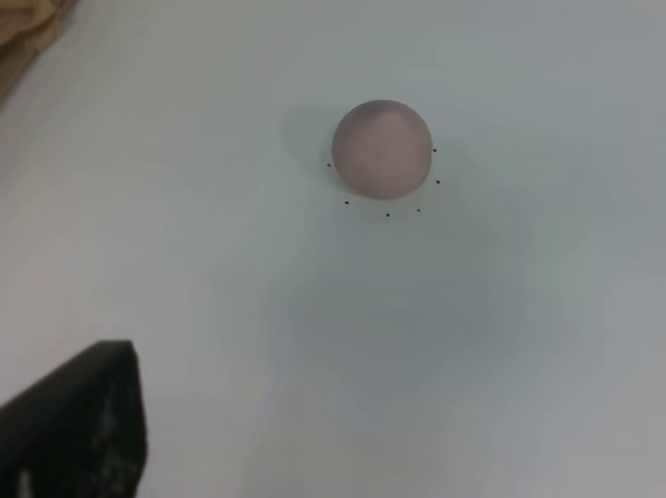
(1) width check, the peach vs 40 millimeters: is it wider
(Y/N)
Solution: Y
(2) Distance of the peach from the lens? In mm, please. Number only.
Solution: 483
